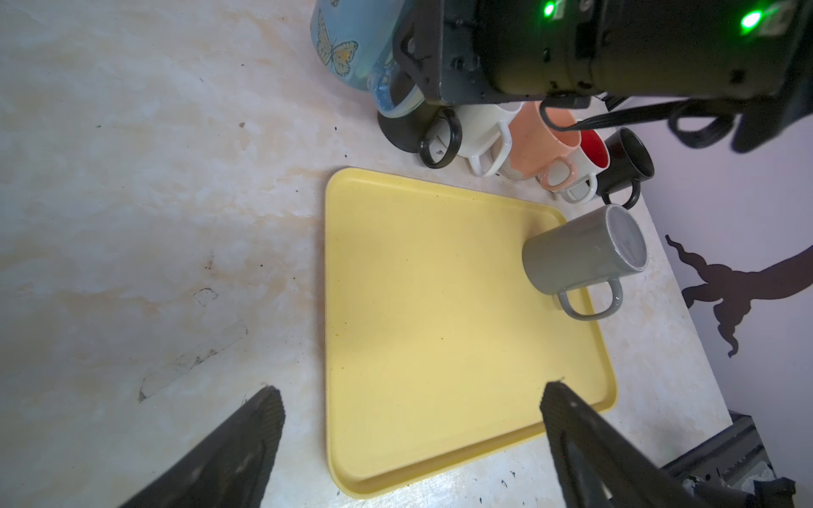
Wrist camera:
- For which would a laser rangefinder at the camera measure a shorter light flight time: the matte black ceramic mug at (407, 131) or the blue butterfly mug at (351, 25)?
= the blue butterfly mug
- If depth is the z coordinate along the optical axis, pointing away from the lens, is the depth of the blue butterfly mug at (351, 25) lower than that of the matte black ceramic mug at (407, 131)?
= yes
